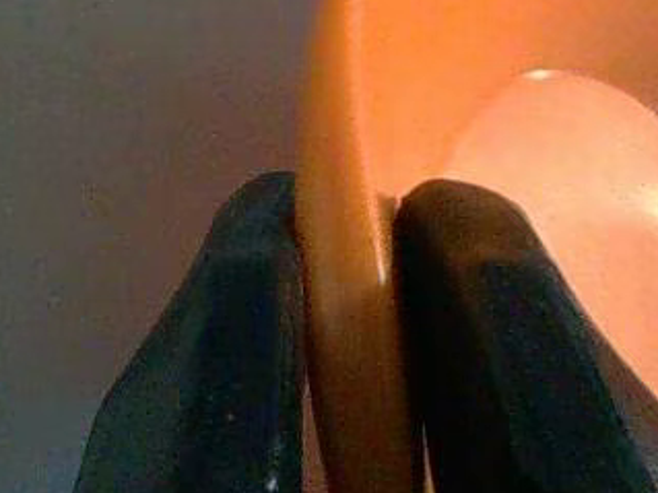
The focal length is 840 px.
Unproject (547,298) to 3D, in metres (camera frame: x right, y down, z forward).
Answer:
(0.018, 0.004, 0.072)

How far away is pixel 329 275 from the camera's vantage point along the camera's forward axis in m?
0.078

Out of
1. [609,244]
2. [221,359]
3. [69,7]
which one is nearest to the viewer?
[221,359]

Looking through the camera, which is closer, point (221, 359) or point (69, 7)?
point (221, 359)

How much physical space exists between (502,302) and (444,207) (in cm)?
1.4

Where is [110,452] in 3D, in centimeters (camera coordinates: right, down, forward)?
(-1.7, 1.6, 6.6)

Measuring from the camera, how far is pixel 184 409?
0.064 meters

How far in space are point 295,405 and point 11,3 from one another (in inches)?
3.21

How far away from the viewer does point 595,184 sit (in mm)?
161

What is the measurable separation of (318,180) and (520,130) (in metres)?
0.083

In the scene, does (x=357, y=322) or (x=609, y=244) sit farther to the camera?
(x=609, y=244)

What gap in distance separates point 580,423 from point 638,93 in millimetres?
127

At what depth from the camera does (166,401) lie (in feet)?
0.214

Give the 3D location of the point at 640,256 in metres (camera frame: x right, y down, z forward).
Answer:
(0.059, 0.002, 0.163)

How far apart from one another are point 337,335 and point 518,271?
17mm

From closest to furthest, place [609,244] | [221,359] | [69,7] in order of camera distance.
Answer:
[221,359]
[69,7]
[609,244]

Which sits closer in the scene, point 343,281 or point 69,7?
point 343,281

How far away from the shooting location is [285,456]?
0.209ft

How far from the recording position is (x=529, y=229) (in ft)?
0.267

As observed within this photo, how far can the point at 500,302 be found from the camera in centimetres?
7.1

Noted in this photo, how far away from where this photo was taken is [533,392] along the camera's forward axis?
2.60 inches

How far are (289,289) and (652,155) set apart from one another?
12.4cm

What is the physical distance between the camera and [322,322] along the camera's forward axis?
78 millimetres
